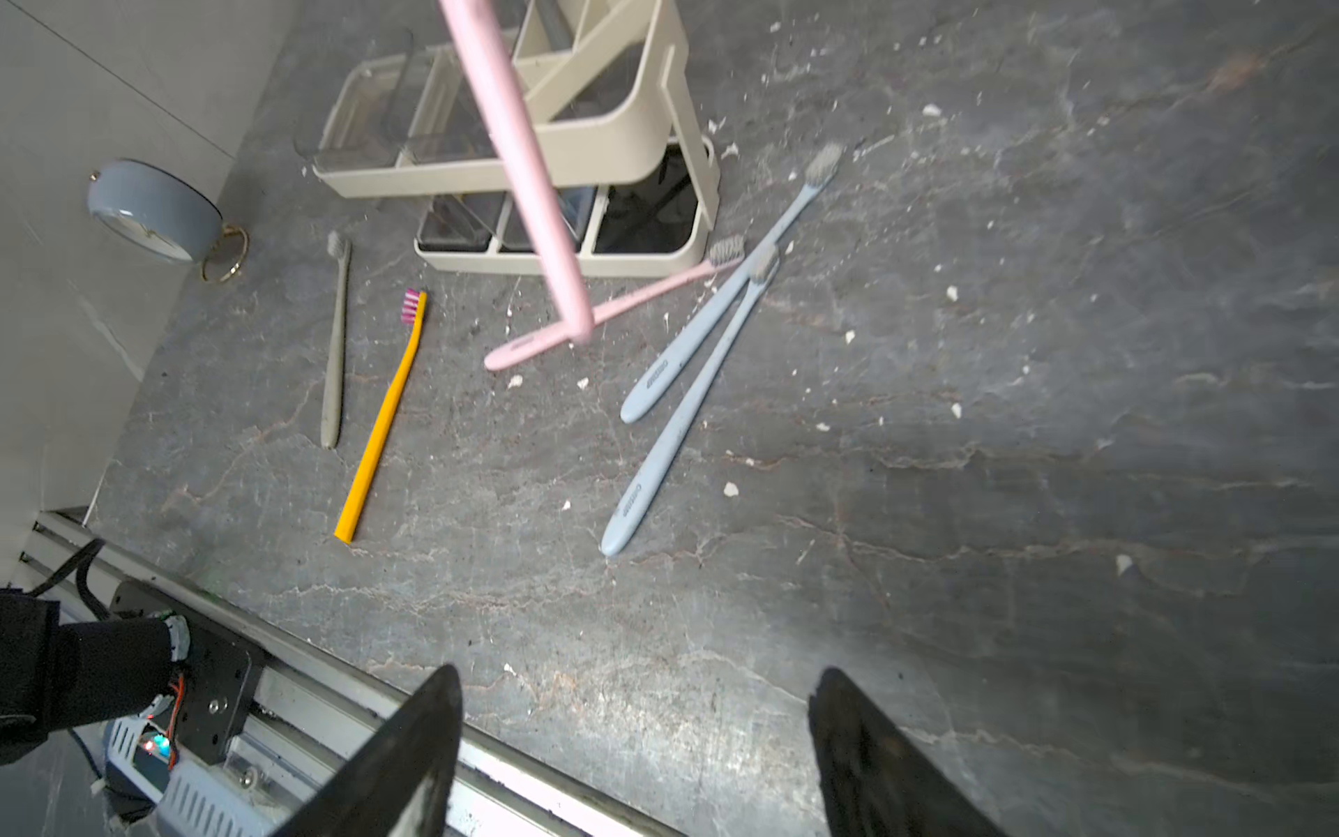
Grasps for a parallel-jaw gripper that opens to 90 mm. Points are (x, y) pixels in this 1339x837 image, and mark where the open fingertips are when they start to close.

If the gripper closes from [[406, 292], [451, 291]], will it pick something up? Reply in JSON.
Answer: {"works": false, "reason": "off_balance"}

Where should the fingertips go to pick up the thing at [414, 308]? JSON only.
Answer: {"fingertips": [[370, 412], [413, 420]]}

